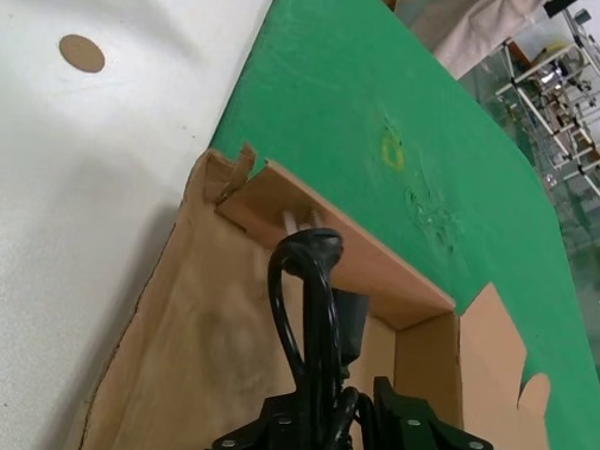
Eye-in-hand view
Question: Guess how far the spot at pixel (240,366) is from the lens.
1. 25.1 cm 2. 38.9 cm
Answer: 1

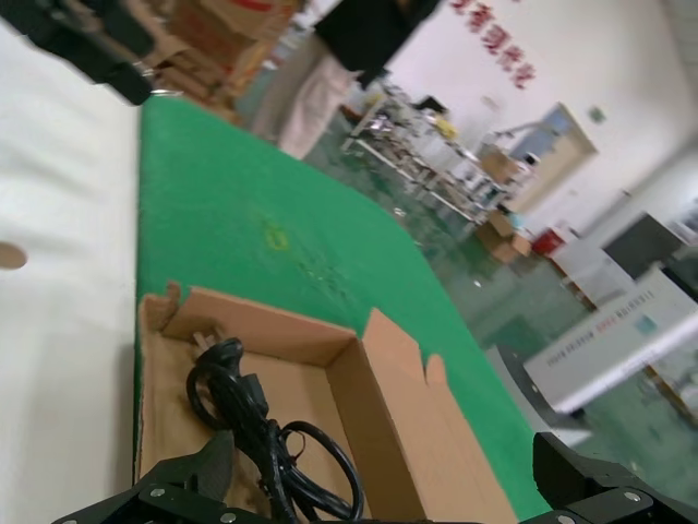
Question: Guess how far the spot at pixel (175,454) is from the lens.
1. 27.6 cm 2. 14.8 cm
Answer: 1

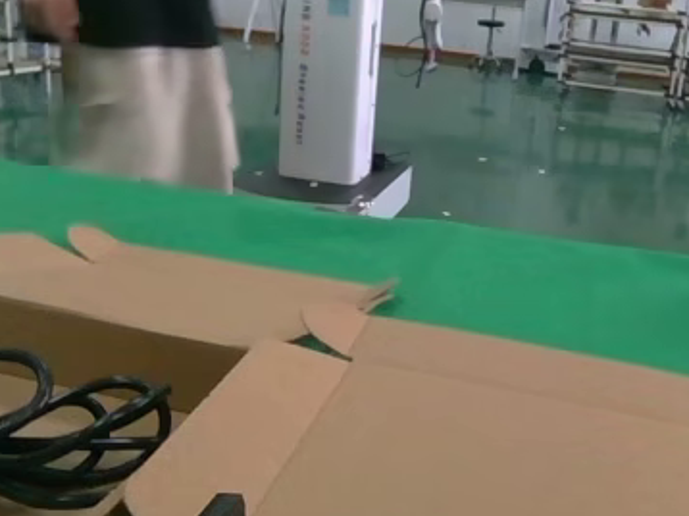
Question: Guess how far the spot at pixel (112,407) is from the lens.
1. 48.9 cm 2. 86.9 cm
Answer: 1

